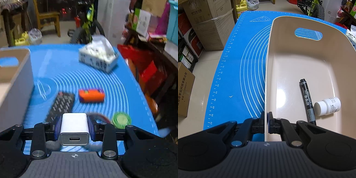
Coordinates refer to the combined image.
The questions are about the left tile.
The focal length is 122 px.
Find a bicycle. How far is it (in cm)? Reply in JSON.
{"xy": [88, 21], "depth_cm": 91.9}
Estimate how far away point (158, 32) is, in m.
0.68
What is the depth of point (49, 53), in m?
0.53
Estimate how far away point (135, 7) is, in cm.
88.8
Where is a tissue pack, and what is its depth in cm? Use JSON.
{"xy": [98, 55], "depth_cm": 41.3}
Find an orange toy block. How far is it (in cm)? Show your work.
Position in the image: (91, 95)
Edge pixels: (78, 96), (105, 95)
Span in pixels = √((105 − 78)² + (96 − 95)²) = 27 px
Actual span ≈ 7.0 cm
Depth = focal length × actual span / span in pixels = 122 × 7.0 / 27 = 31.6 cm
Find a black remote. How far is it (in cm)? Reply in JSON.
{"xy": [61, 106], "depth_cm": 29.3}
